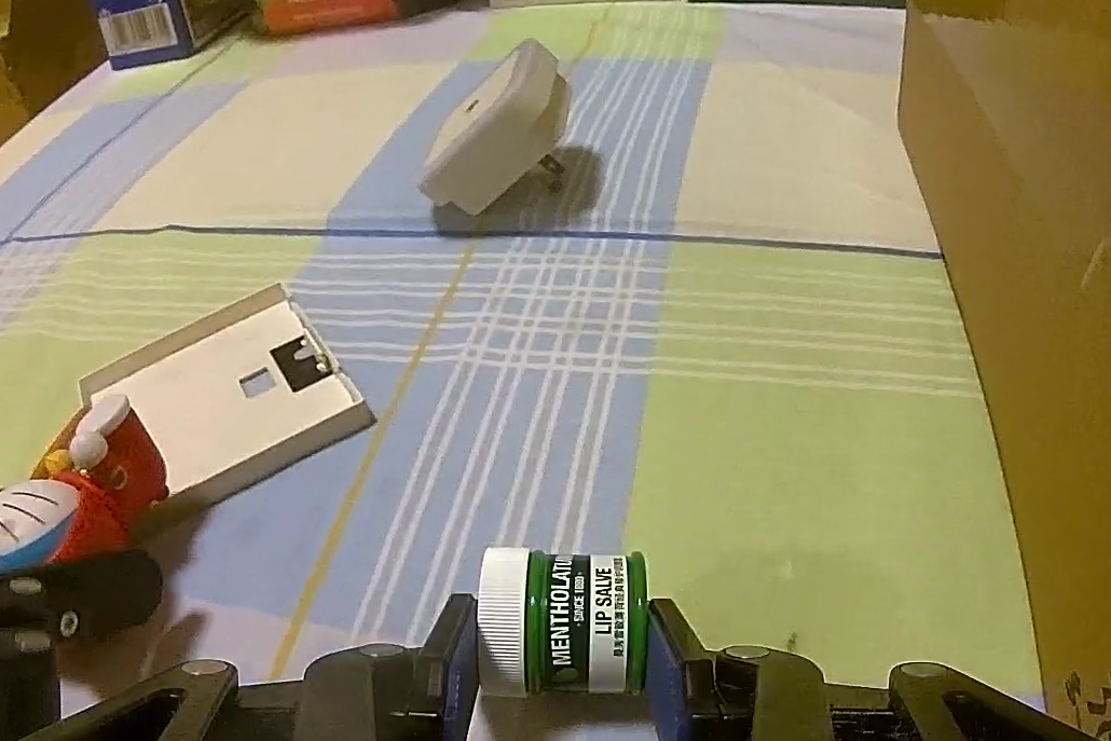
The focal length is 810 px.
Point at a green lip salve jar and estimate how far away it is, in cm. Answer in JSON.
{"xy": [560, 619], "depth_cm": 13.3}
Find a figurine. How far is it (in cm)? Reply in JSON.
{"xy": [98, 474], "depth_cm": 18.4}
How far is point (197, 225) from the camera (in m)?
0.339
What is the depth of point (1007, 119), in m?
0.182
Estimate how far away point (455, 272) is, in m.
0.290
